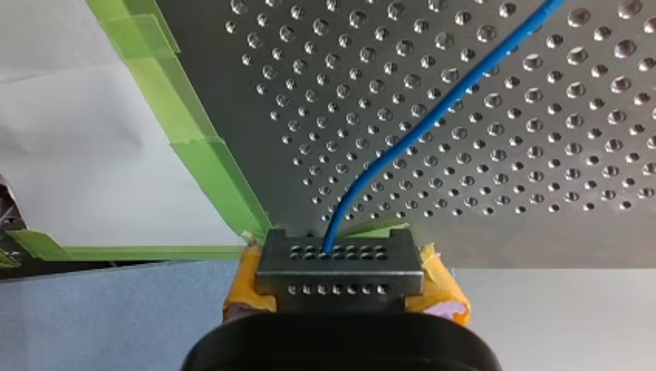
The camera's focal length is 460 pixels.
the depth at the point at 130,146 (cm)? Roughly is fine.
36

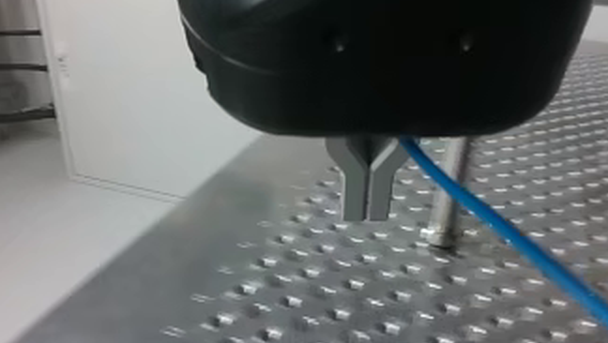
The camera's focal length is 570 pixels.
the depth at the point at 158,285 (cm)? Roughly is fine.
23

